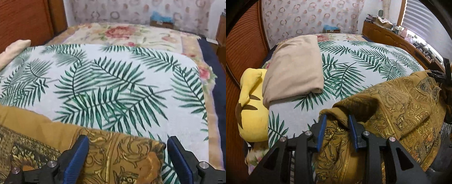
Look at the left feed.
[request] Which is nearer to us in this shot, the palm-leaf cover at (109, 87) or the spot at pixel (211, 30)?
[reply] the palm-leaf cover at (109, 87)
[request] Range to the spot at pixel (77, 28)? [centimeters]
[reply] approximately 128.7 centimetres
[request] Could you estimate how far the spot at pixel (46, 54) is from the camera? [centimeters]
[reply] approximately 35.2 centimetres
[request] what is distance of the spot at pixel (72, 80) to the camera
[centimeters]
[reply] approximately 24.6 centimetres
